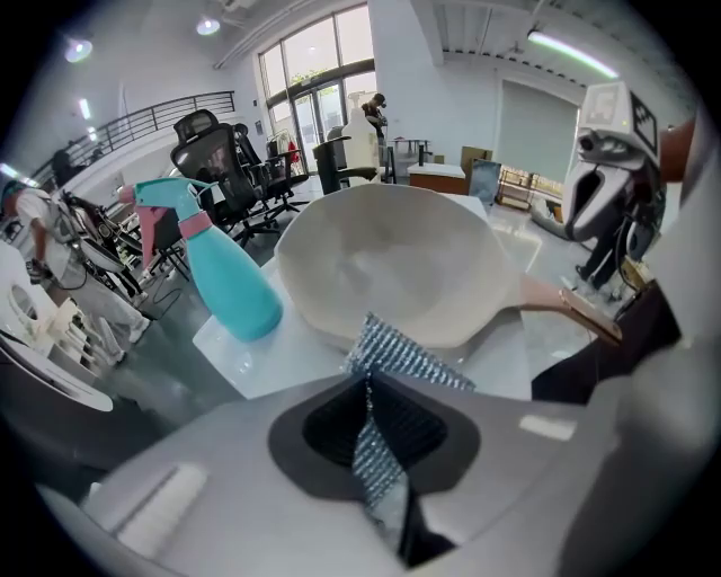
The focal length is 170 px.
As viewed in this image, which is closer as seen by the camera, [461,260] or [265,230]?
[461,260]

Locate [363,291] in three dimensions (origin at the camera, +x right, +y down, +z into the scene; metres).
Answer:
(-0.004, 0.005, 0.252)

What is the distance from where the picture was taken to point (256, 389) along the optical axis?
0.481ft

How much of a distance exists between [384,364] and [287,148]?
5.654m

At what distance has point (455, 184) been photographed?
1017 mm

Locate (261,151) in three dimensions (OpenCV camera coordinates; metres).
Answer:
(-3.102, -4.082, 3.794)

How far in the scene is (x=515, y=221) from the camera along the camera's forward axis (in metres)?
2.184

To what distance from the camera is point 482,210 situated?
419 mm

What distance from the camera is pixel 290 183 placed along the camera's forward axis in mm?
1572

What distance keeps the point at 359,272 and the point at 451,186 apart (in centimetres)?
121.1

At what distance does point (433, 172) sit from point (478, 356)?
4.293 ft

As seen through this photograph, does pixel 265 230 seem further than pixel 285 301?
Yes

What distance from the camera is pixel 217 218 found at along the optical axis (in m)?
1.029

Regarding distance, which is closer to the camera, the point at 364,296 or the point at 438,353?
the point at 438,353

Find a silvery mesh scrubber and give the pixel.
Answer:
(400,352)

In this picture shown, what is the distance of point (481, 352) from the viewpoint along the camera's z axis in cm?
15.6

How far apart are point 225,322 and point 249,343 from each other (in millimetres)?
40

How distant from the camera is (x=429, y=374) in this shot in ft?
0.397
